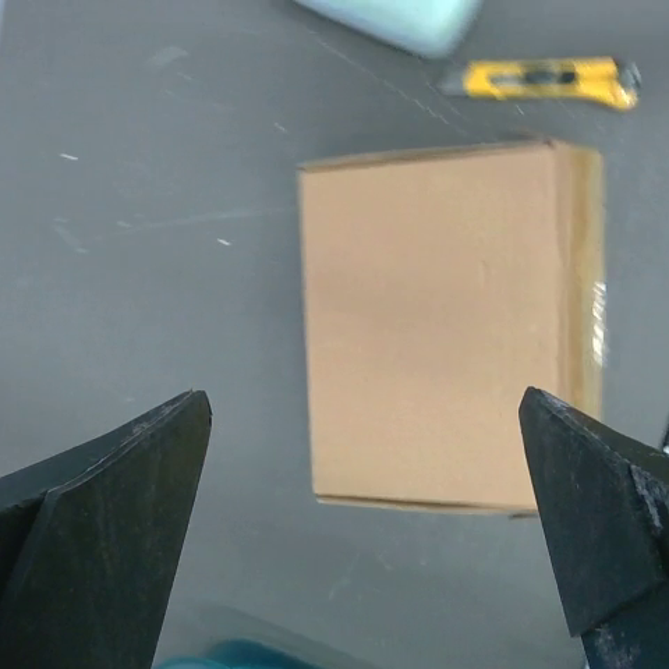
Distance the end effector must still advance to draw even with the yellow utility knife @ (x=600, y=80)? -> About 33.8cm, forward only.
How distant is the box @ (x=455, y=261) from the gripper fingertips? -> 26.1cm.
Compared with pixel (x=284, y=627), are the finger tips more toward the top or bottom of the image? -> The finger tips are closer to the top edge than pixel (x=284, y=627).
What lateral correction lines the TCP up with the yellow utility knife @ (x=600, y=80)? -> Just about 18.2cm right.
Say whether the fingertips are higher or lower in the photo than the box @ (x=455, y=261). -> In the photo, the fingertips appear lower than the box @ (x=455, y=261).
